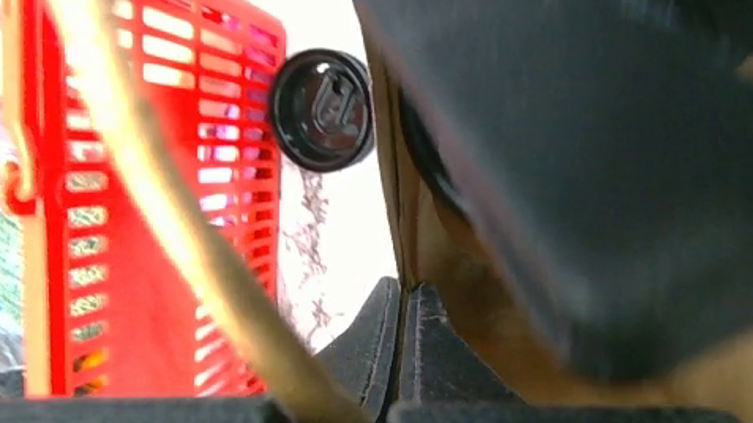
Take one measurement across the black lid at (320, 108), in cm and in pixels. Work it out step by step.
True span ≈ 8.9 cm
Edge pixels: (314, 49), (327, 171)
Span in pixels = √((327 - 314)² + (171 - 49)²) = 123 px
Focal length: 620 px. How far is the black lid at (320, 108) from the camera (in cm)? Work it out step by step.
Distance = focal length · true span / span in pixels = 620 · 8.9 / 123 = 44.9 cm
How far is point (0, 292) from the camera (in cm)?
39.9
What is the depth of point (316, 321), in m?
0.510
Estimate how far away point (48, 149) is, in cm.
27.6
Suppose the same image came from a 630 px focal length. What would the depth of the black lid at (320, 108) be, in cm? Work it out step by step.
Distance = focal length · true span / span in pixels = 630 · 8.9 / 123 = 45.6 cm
